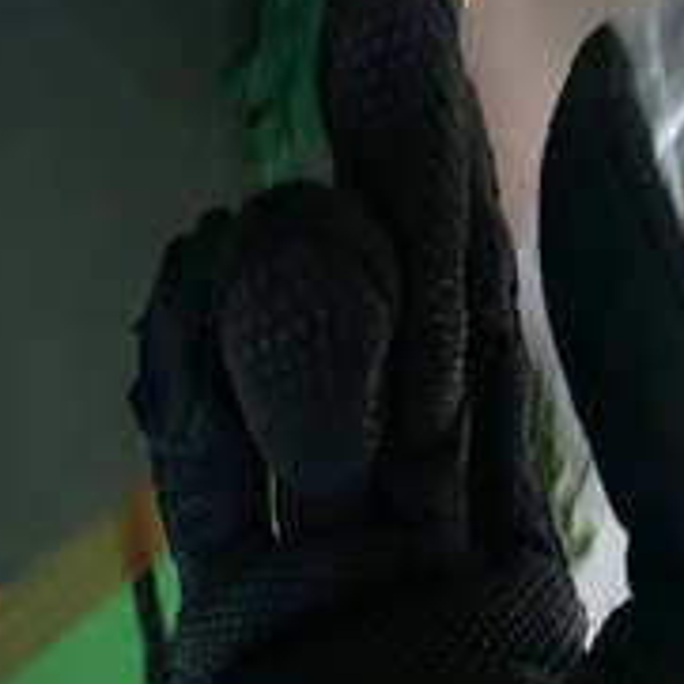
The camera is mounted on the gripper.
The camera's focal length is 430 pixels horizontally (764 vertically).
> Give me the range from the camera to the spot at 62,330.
20.3 centimetres.
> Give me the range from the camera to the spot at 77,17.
13.5 centimetres.
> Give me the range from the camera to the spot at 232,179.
20.6 centimetres.
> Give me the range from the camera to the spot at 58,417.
23.2 centimetres.
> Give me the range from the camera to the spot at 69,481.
26.8 centimetres.
